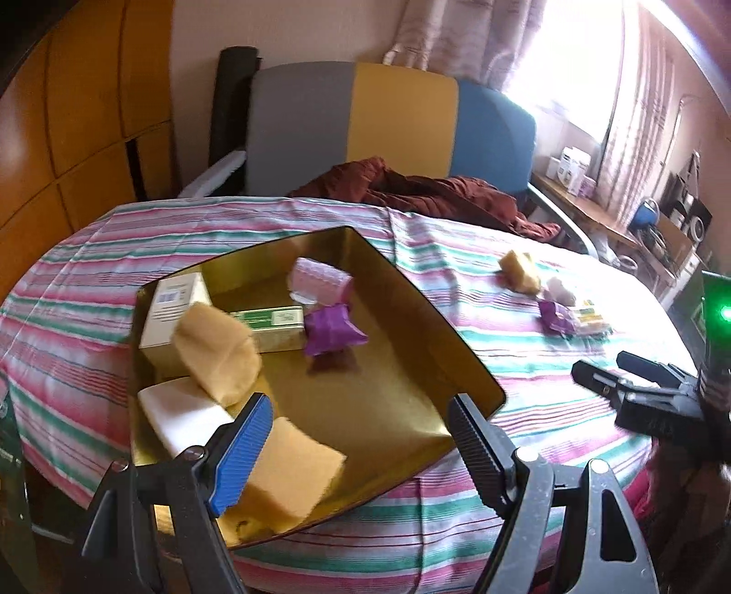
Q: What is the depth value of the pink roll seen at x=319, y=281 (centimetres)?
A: 29.3 cm
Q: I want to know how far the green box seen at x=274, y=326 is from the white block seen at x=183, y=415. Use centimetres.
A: 11.4 cm
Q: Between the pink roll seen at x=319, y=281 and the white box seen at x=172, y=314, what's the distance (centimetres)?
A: 15.5 cm
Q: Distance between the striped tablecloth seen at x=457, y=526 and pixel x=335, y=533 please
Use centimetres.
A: 9.4 cm
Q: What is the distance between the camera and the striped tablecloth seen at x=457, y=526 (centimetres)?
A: 16.5 cm
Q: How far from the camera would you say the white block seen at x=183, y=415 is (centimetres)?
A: 17.1 cm
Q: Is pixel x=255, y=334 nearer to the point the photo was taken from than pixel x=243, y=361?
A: Nope
